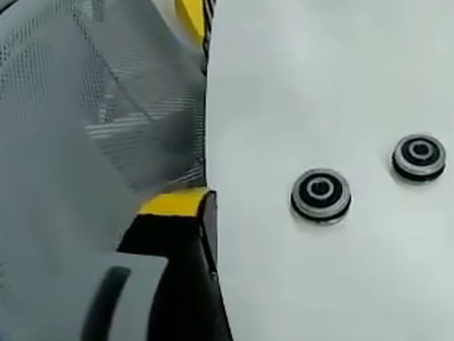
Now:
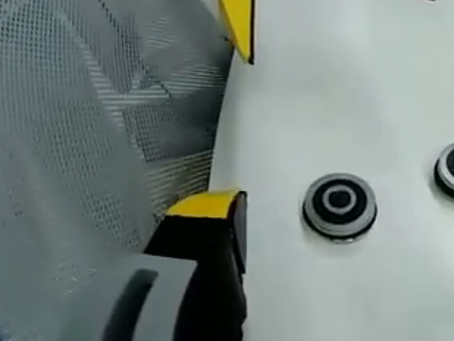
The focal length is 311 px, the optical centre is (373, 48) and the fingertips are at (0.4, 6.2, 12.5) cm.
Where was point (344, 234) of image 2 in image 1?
[326, 216]
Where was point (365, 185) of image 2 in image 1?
[339, 176]
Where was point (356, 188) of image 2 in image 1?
[332, 179]
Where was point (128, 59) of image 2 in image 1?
[115, 89]
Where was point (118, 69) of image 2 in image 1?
[108, 99]
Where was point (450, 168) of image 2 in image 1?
[404, 155]
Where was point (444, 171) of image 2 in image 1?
[400, 158]
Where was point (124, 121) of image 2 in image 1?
[114, 145]
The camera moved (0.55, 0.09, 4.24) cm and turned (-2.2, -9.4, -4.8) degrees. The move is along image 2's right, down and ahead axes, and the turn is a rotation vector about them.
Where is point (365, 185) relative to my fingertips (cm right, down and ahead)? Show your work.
Match in image 1: (339, 176)
Lens distortion: large, but it mostly cancels out here
Without the rotation = (339, 176) rotated by (2.2, 9.4, 4.8) degrees = (380, 160)
Shift in y = 160 − 185 = -25 px
Pixels from centre = 160 − 48 = 112 px
Depth = (focal length × move down − pixels from centre × move ahead) / shift = (311 × 0.09 − 112 × 4.24) / (-25) = (27.99 − 474.88) / (-25) = -446.89 / (-25) = 17.9 cm
Right of the camera ≈ -0.5 cm
Down from the camera ≈ 8.5 cm
Offset = (right, down, depth) − fingertips = (-0.5, 8.5, 17.9) − (0.4, 6.2, 12.5) = (-0.9, 2.3, 5.4) cm
Would the fingertips close on that exact spot? no
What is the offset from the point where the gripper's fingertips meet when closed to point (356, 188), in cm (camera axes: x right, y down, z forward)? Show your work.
Match in image 1: (332, 179)
Lens distortion: large, but it mostly cancels out here
Without the rotation = (332, 179) rotated by (2.2, 9.4, 4.8) degrees = (373, 162)
Shift in y = 162 − 188 = -26 px
Pixels from centre = 162 − 48 = 114 px
Depth = (focal length × move down − pixels from centre × move ahead) / shift = (311 × 0.09 − 114 × 4.24) / (-26) = (27.99 − 483.36) / (-26) = -455.37 / (-26) = 17.5 cm
Right of the camera ≈ -1.0 cm
Down from the camera ≈ 8.5 cm
Offset = (right, down, depth) − fingertips = (-1.0, 8.5, 17.5) − (0.4, 6.2, 12.5) = (-1.4, 2.3, 5.0) cm
Would the fingertips close on that exact spot? no
